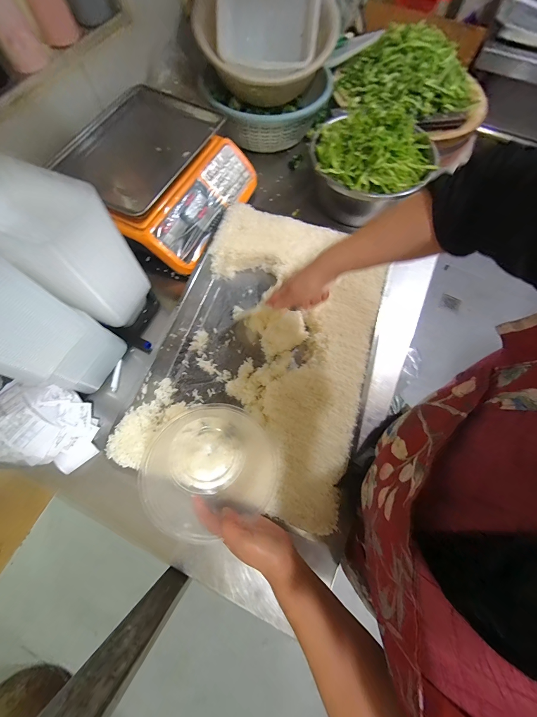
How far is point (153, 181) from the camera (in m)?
0.550
